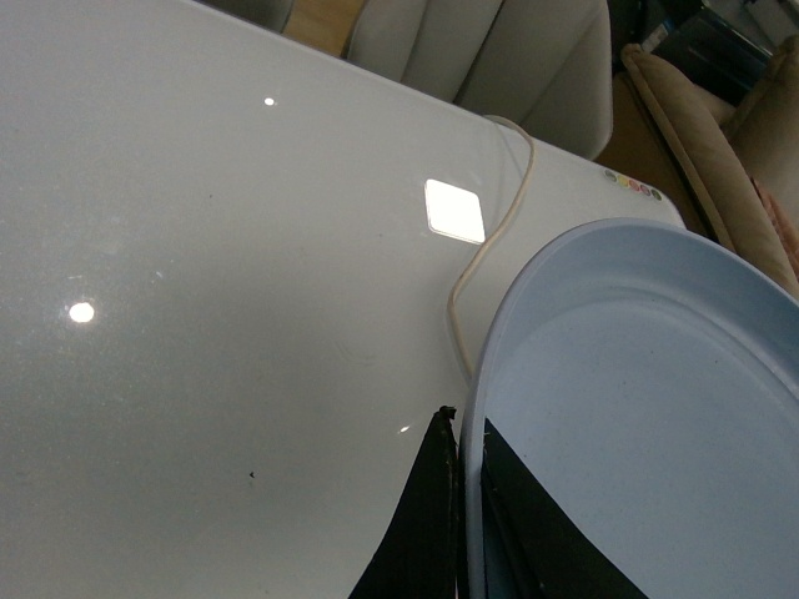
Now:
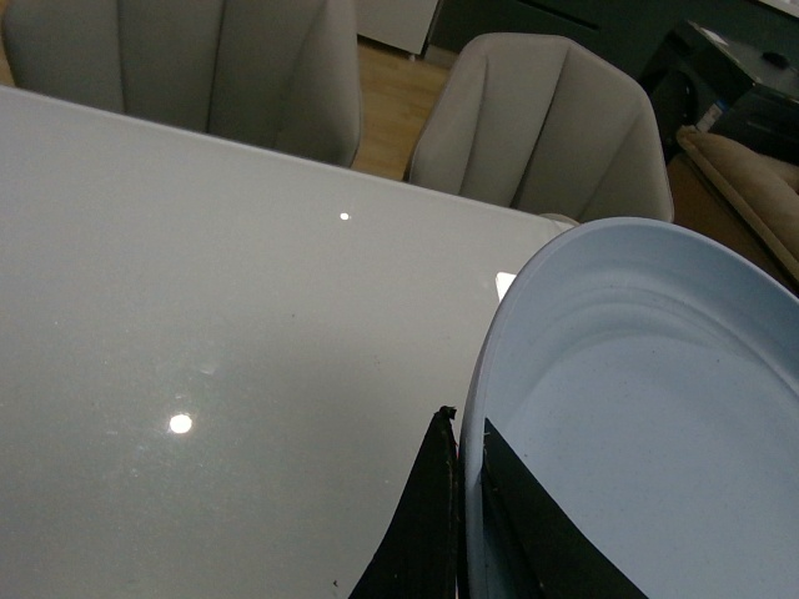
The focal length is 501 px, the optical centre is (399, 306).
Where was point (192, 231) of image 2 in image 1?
[86, 84]
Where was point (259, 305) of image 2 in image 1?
[170, 180]
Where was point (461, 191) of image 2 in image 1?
[403, 77]
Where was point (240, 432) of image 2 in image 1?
[147, 320]
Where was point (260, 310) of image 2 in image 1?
[171, 186]
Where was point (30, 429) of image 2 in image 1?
out of view
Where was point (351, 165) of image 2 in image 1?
[283, 29]
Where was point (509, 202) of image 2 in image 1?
[453, 96]
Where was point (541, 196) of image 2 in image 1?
[485, 97]
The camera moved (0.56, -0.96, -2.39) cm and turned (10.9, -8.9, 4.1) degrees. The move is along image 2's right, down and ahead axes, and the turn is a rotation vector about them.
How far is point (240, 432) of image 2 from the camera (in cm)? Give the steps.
Same point in image 1: (147, 320)
Lens distortion: small
Corrected for the turn = (147, 320) rotated by (-10.9, 8.9, -4.1) degrees = (238, 428)
Shift in y = 428 - 432 = -4 px, too small to triangulate
Estimated depth: about 37.9 cm
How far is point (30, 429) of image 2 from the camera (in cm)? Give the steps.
Same point in image 1: out of view, so can't triangulate
Estimated depth: about 33.9 cm
